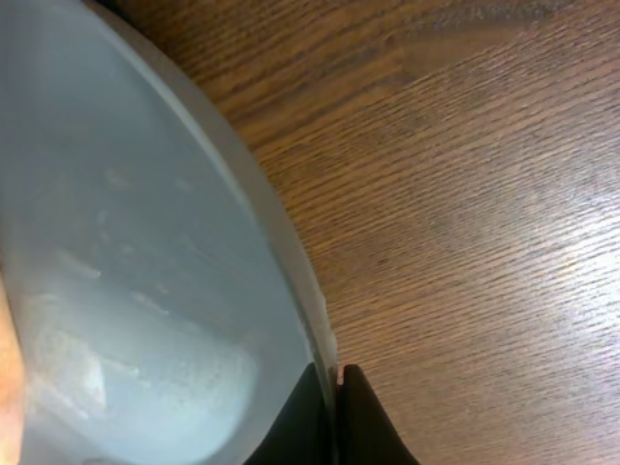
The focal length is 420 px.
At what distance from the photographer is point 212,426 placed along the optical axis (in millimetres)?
146

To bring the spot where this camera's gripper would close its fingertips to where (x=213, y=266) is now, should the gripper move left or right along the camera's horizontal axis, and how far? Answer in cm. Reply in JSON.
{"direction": "left", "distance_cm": 3.5}

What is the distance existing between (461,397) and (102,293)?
5.67 inches

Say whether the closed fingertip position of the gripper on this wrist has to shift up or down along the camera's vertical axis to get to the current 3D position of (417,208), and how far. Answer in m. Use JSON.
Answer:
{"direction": "up", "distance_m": 0.043}

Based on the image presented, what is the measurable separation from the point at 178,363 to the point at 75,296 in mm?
45

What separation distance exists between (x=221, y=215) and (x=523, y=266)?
10.6cm

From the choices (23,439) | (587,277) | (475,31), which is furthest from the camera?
(23,439)

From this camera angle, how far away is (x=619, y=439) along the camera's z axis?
0.168 metres

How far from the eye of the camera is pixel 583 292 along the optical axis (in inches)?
5.78

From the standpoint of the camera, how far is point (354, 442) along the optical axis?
6.1cm

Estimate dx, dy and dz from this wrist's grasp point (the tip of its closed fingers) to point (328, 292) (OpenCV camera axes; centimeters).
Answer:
(0.2, -1.2, 6.4)

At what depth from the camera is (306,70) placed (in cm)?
13.2

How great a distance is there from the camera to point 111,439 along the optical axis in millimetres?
164

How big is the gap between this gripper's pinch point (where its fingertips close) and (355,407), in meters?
0.025

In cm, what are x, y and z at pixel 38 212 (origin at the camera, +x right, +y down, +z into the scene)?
(-9.5, -0.7, 15.0)

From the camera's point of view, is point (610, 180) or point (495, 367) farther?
point (495, 367)

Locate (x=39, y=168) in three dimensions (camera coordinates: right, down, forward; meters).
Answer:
(-0.091, -0.022, 0.146)

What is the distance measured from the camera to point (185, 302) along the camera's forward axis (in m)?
0.140

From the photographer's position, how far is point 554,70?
0.403 feet

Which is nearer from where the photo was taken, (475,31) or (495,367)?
(475,31)

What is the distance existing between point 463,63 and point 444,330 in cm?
9.6

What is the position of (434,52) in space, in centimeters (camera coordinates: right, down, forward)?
(3.8, -5.5, 12.5)

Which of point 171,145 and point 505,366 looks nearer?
point 171,145

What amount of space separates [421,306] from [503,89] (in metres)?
0.080

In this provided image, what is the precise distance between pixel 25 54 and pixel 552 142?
0.169 meters

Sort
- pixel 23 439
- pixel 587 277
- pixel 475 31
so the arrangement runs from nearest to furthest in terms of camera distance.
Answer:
1. pixel 475 31
2. pixel 587 277
3. pixel 23 439

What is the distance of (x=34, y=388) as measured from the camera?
0.542 ft
